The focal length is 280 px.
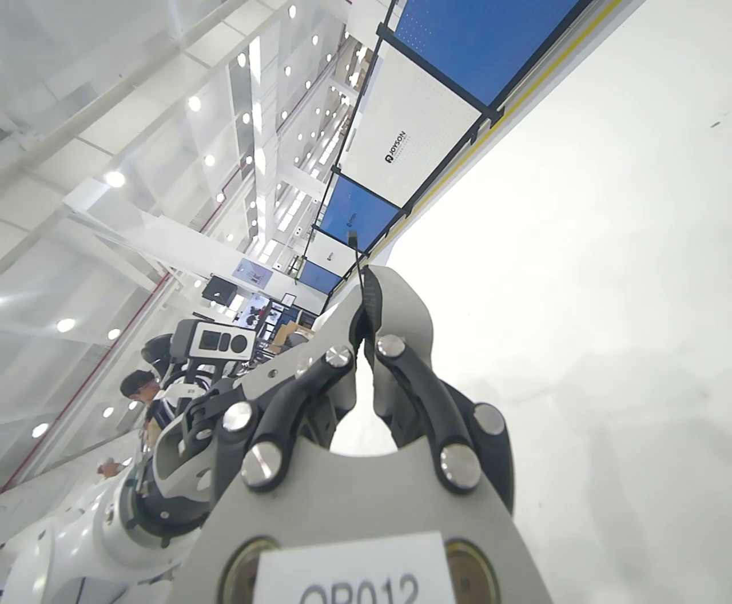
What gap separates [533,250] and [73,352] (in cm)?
801.4

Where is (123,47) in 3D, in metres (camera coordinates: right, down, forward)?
(-4.359, -4.271, 4.434)

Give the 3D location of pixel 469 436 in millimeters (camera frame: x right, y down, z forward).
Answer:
(27, 39, 68)

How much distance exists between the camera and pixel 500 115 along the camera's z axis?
6.683ft

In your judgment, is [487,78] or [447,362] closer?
[447,362]

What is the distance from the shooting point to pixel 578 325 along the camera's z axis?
17.0cm

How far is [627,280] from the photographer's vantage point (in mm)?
156

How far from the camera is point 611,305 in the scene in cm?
15.8

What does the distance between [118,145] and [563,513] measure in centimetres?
706.1

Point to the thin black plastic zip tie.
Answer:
(352,239)

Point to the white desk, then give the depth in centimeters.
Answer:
[571,230], 20.9 centimeters

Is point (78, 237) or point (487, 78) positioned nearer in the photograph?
point (487, 78)

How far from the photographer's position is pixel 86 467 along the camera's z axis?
524.7 centimetres

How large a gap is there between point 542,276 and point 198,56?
7917 millimetres

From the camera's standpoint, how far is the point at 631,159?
189 mm

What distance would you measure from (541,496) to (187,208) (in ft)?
26.497

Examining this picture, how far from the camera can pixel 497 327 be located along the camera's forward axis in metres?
0.234

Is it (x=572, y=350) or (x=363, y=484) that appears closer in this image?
(x=363, y=484)

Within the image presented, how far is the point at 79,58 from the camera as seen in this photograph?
396.5 cm
